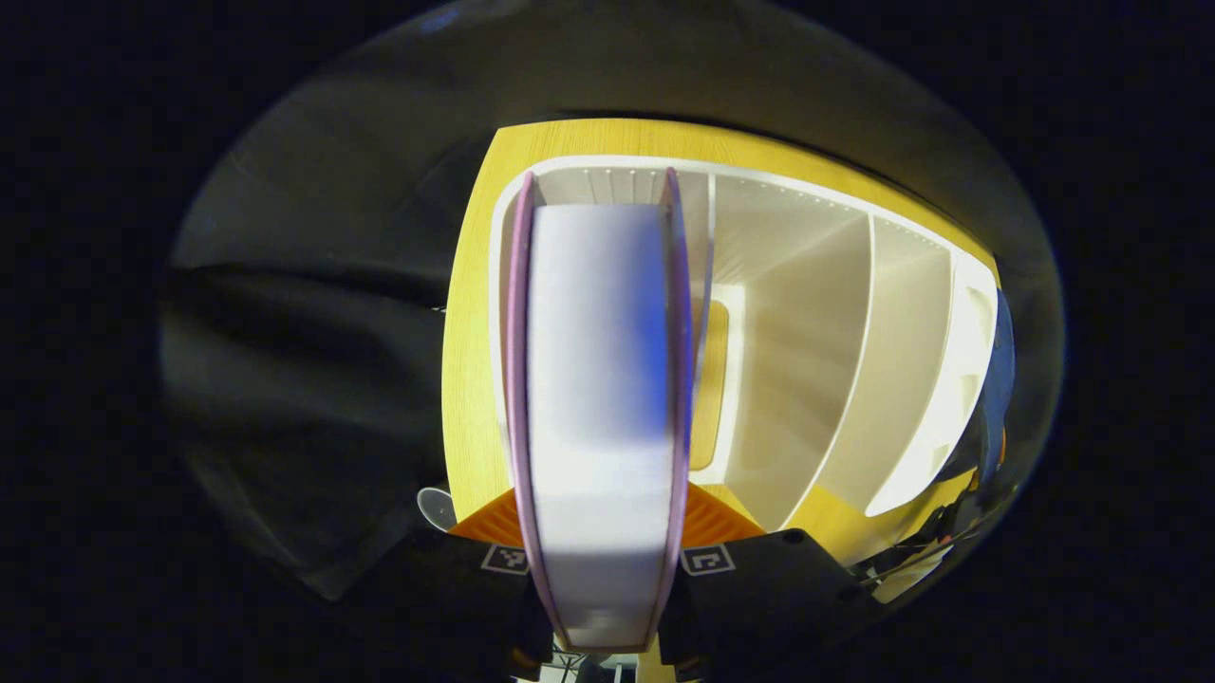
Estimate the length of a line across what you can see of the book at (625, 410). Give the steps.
Real size ≈ 4.2 cm
Opposite edges: (506, 405), (691, 414)
Size in pixels = sqrt((691 - 506)^2 + (414 - 405)^2) = 185 px
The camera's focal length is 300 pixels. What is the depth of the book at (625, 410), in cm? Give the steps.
Distance = focal length * real size / size in pixels = 300 * 4.2 / 185 = 6.8 cm
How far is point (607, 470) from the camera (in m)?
0.07
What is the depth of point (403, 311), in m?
0.46
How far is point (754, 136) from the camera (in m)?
0.23
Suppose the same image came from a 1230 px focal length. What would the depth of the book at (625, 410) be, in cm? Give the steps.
Distance = focal length * real size / size in pixels = 1230 * 4.2 / 185 = 27.9 cm
